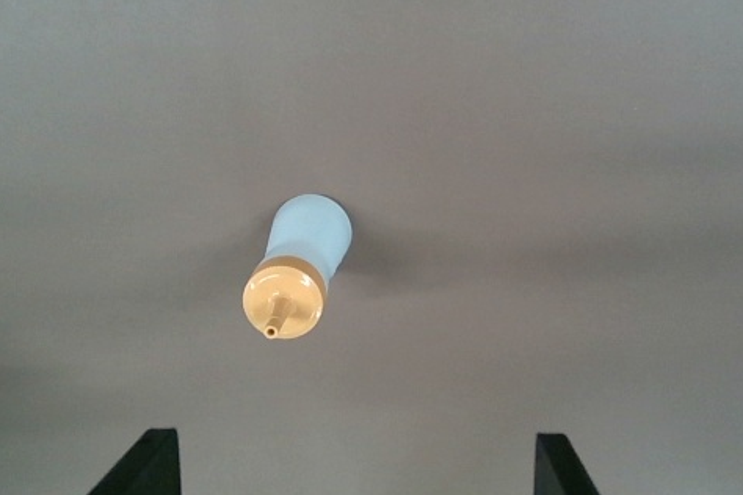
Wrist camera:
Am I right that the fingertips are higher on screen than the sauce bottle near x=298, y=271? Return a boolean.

False.

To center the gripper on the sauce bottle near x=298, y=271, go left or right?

Left.

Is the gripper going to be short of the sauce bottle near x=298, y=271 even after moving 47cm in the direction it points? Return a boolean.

False

